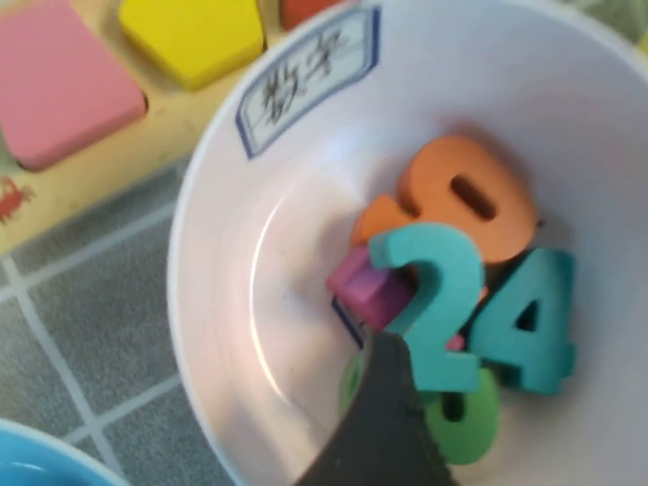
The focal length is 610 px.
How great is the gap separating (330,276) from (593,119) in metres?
0.076

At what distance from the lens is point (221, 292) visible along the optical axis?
15.2cm

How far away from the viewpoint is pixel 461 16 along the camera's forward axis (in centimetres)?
14.6

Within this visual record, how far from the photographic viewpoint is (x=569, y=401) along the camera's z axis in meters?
0.162

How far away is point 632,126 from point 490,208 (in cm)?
4.0

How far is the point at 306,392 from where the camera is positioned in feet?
0.531

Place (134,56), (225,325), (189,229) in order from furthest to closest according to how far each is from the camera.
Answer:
(134,56)
(225,325)
(189,229)

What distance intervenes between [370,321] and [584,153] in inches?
2.72

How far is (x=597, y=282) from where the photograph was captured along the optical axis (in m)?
0.164

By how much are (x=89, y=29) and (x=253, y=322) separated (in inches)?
3.57

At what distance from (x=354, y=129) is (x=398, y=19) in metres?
0.034

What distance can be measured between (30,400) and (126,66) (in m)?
0.092

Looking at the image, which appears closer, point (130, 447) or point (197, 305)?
point (197, 305)

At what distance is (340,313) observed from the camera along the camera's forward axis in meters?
0.167

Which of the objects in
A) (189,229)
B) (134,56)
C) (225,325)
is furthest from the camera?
(134,56)

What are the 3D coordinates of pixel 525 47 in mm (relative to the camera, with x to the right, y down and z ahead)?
(48, -48, 148)

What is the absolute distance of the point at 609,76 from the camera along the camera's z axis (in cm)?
14.3

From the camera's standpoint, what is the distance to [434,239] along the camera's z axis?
0.152m

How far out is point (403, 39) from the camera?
0.496ft

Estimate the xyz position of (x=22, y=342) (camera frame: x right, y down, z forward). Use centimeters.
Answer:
(-7.8, 2.4, 16.0)

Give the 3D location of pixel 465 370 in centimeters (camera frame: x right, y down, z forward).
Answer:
(3.3, 2.9, 14.8)

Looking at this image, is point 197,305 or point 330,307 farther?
point 330,307
